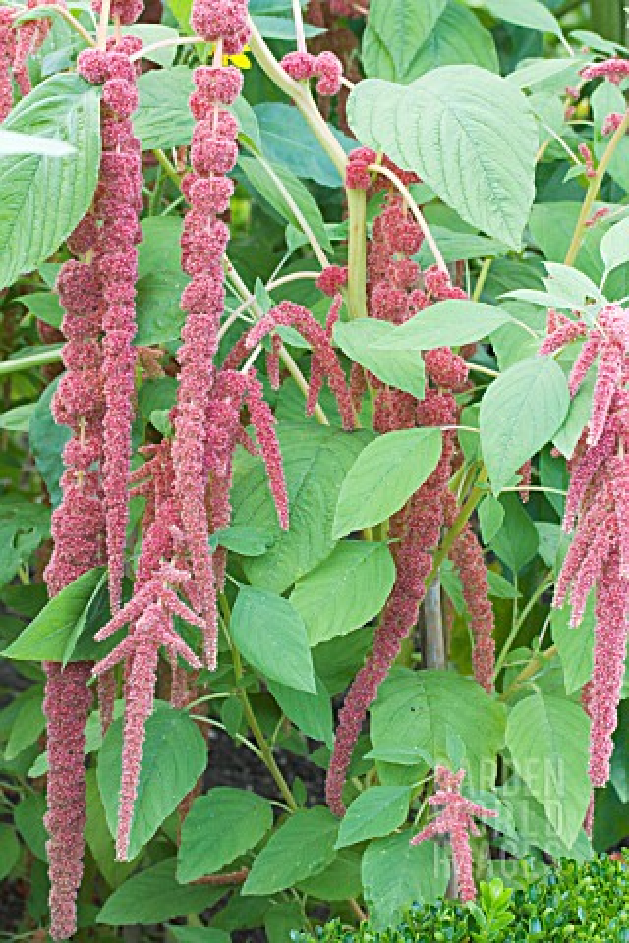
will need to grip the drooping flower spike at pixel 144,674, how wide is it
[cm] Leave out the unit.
6
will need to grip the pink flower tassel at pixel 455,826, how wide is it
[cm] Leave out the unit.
5
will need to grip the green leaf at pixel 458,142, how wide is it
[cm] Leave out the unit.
8
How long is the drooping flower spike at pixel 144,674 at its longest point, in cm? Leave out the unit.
16
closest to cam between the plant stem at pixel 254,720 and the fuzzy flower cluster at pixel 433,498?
fuzzy flower cluster
